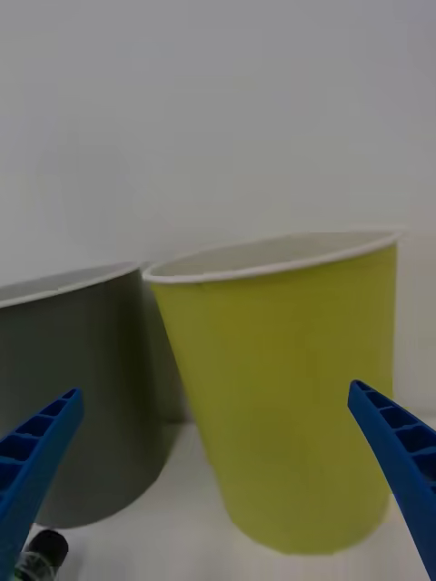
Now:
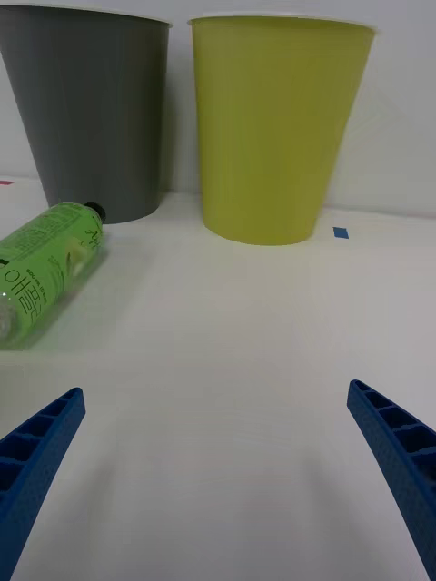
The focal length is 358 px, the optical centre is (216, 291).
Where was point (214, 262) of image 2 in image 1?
out of view
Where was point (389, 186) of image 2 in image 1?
out of view
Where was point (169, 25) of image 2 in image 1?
[137, 270]
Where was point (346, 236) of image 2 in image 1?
out of view
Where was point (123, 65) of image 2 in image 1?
[75, 339]
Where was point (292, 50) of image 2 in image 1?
[277, 307]
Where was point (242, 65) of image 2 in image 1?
[211, 332]
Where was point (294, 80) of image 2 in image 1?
[292, 340]
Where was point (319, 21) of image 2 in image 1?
[305, 267]
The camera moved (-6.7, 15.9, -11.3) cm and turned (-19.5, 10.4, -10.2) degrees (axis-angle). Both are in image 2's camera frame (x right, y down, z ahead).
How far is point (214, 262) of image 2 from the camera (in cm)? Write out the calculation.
Same point in image 1: out of view, so can't triangulate
Depth ~ 40.3 cm
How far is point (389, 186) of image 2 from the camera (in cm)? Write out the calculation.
Same point in image 1: out of view, so can't triangulate
Depth ~ 55.3 cm
